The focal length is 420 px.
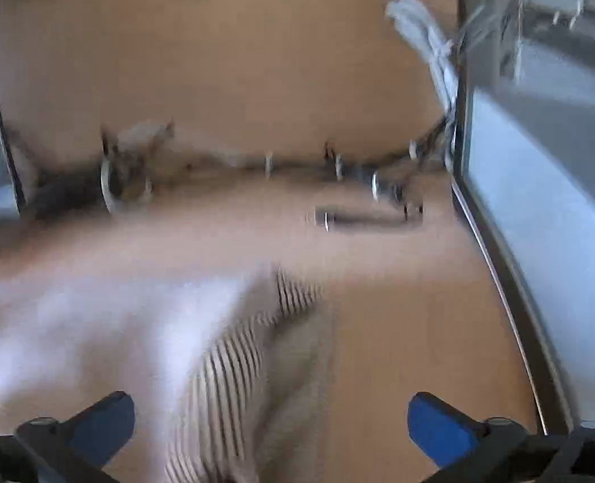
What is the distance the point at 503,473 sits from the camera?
2.62 inches

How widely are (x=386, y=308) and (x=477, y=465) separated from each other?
0.606 ft

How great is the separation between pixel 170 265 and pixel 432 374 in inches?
8.33

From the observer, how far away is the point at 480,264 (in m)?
0.27

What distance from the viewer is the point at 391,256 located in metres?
0.29

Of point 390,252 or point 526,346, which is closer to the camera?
point 526,346

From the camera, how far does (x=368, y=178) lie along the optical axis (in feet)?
1.18

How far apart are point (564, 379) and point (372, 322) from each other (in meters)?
0.12

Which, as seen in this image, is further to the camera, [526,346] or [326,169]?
[326,169]

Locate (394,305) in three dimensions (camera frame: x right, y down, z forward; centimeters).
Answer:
(5.9, 3.9, 25.1)

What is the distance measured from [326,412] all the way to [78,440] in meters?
0.14

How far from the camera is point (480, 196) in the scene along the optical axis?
0.32 metres

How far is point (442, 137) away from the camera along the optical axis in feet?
1.11

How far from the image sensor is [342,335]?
0.768 ft

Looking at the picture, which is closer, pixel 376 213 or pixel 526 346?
pixel 526 346

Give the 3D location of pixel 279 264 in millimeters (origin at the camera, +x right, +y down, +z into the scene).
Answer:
(-12, 16, 298)

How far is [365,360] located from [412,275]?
8.1 cm

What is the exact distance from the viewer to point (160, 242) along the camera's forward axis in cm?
34.8

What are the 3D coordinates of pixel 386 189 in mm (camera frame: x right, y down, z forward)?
(75, -45, 351)

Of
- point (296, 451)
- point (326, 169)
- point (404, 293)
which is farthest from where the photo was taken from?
point (326, 169)

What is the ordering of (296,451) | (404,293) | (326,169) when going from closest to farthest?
(296,451) < (404,293) < (326,169)

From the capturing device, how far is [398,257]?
292mm

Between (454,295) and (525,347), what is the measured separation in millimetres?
61
